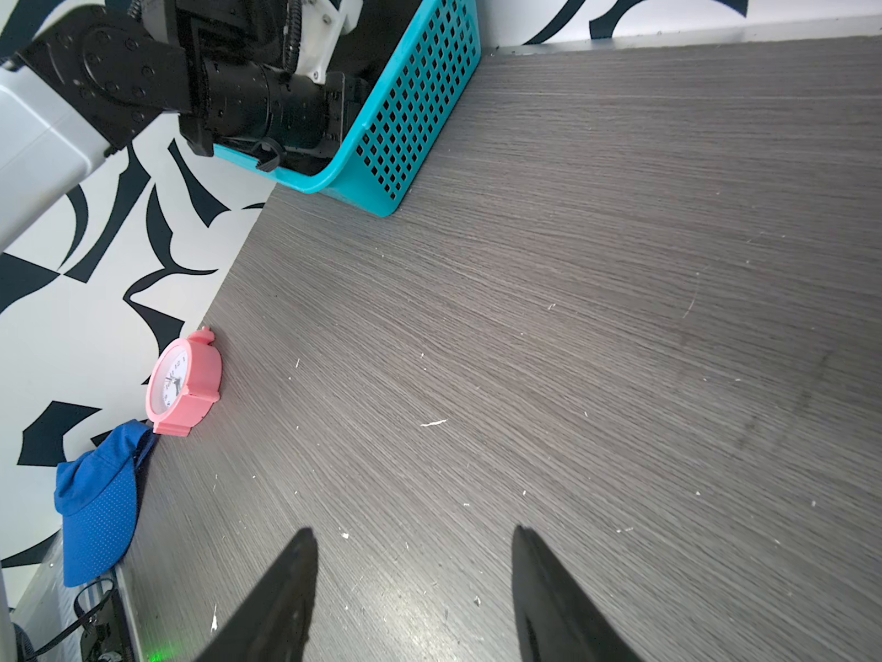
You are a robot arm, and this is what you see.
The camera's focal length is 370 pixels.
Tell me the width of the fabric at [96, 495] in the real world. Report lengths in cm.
10.4 centimeters
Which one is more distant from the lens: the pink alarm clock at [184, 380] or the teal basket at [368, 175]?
the pink alarm clock
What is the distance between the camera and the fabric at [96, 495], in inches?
19.1 inches
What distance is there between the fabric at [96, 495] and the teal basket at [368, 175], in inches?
20.6 inches
